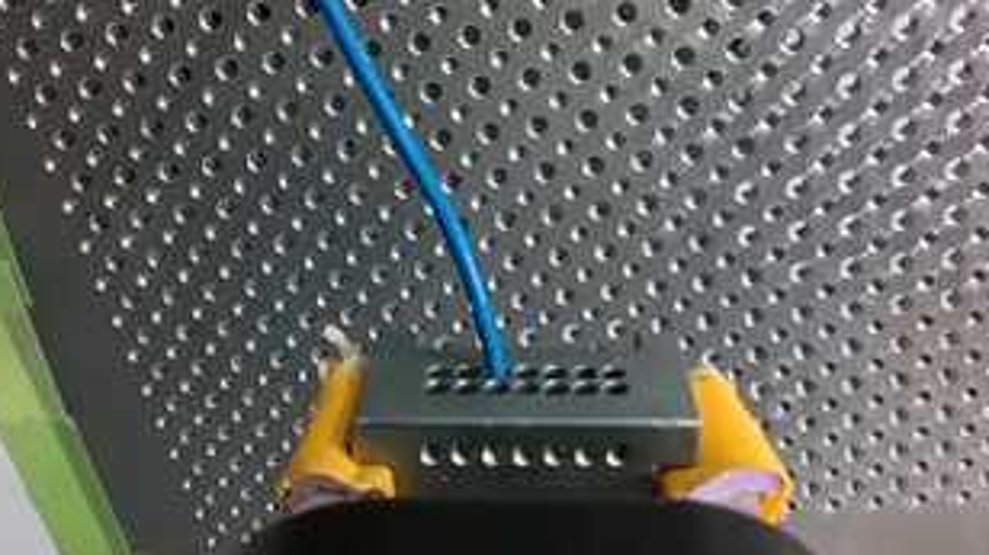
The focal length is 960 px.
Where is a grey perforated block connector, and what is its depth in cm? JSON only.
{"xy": [573, 428], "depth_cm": 12.4}
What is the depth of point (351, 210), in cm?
41.5
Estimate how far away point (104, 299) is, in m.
0.450
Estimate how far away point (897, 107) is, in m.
0.371
